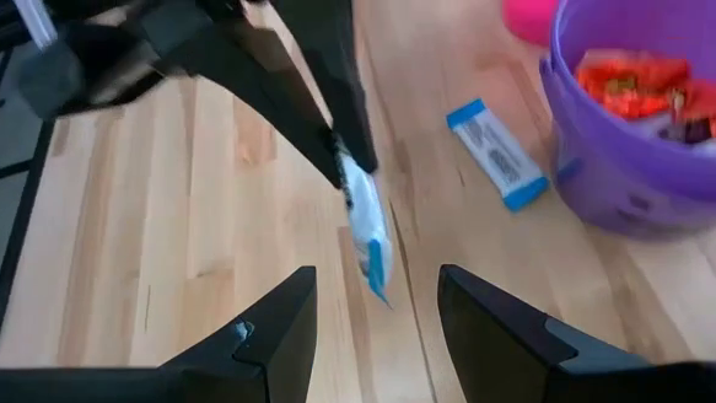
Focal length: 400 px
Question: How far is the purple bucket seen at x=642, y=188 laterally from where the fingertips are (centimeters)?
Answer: Just about 12.1 cm right.

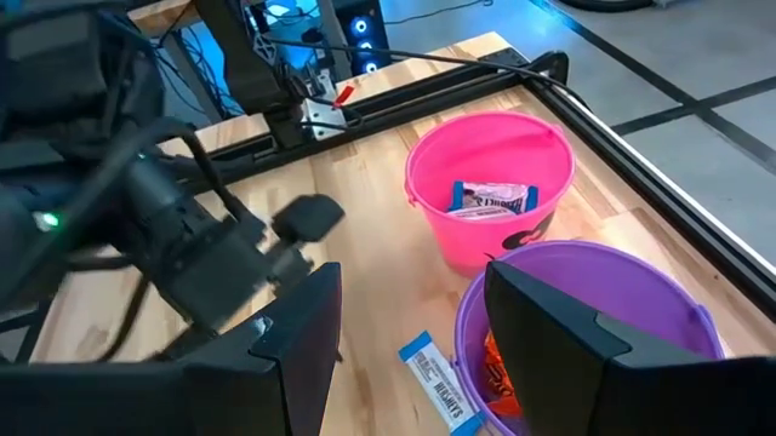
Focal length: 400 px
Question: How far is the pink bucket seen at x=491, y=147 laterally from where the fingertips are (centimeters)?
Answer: Just about 10.2 cm right.

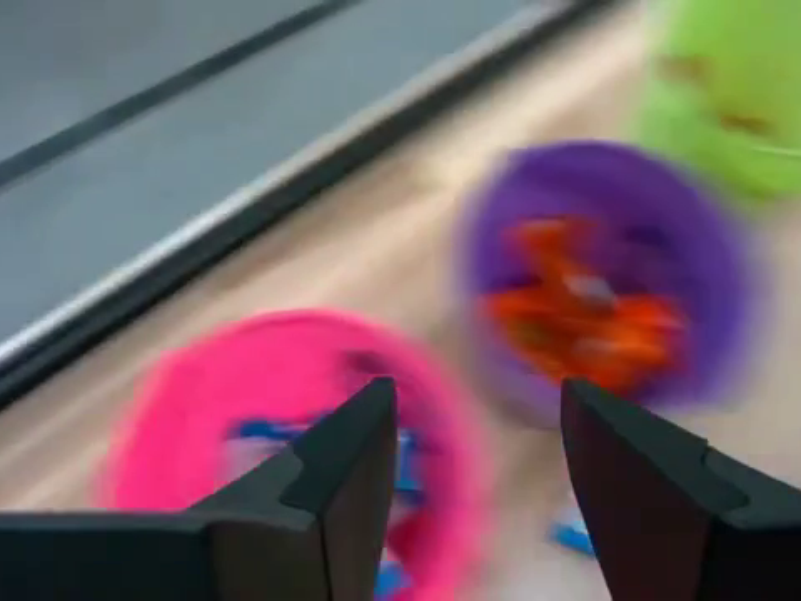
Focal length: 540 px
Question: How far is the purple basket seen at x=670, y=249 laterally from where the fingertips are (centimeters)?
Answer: Just about 12.6 cm right.

